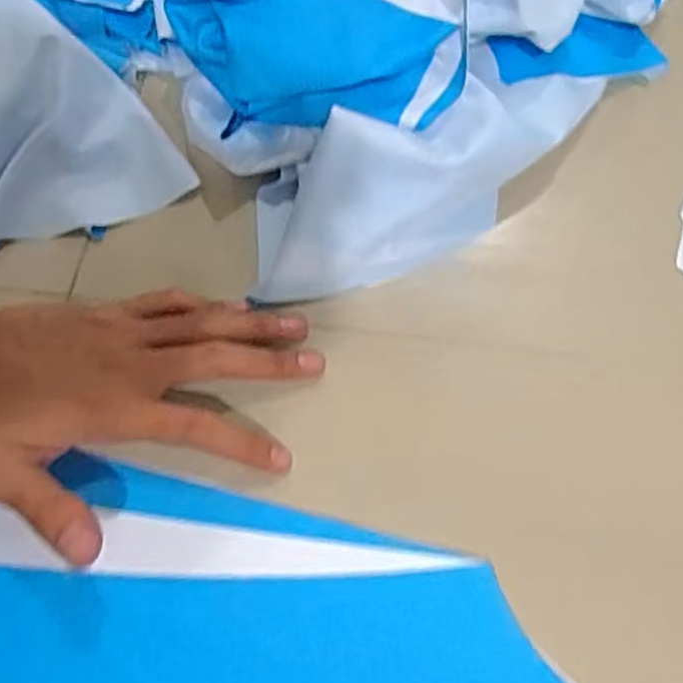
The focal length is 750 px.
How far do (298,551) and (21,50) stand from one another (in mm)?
315

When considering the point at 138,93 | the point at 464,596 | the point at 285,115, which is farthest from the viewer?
the point at 138,93

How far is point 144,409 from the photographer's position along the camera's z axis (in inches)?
14.98

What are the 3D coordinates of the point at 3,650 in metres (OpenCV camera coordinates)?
(-0.153, 0.134, 0.390)

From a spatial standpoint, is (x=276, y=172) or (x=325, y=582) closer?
(x=325, y=582)

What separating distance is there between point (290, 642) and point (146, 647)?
65 millimetres

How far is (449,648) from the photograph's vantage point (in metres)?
0.37

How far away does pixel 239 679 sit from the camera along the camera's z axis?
37.9cm

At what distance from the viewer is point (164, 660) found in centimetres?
38.1

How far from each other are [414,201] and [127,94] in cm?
19.4

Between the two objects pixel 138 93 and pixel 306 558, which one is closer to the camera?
pixel 306 558

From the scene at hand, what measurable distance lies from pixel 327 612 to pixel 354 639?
0.65 inches

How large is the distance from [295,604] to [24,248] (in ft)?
0.80

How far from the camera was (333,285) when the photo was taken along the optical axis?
414 millimetres

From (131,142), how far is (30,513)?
0.21 m

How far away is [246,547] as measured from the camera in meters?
0.39

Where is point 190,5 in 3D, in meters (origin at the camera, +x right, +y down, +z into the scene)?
(-0.088, -0.198, 0.412)

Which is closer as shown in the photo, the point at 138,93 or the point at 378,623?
the point at 378,623

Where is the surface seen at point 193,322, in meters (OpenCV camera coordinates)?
(-0.076, -0.014, 0.403)

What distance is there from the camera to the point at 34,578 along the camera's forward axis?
0.39 meters

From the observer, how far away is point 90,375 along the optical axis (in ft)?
1.25

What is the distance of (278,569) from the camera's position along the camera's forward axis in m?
0.38

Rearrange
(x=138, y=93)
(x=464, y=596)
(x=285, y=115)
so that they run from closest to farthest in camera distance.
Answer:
(x=464, y=596) < (x=285, y=115) < (x=138, y=93)
